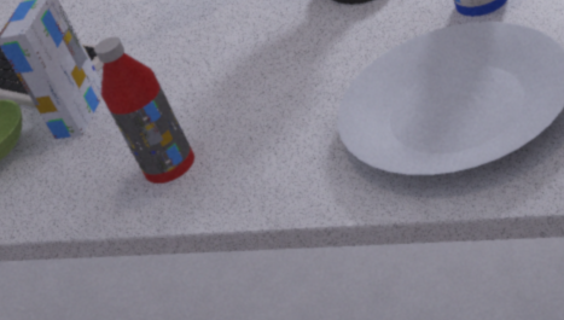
I need to know: is the surface at (x=68, y=47) nearer the camera than the plate seen at (x=455, y=98) is?
A. Yes B. No
B
What's the as-the-crow-flies distance from the surface at (x=68, y=47) to the plate seen at (x=455, y=98)?
A. 12.7 feet B. 1.7 feet C. 6.5 feet D. 3.3 feet
B
Compared with the surface at (x=272, y=289), is the surface at (x=76, y=46) farther from the camera?
A. No B. Yes
A
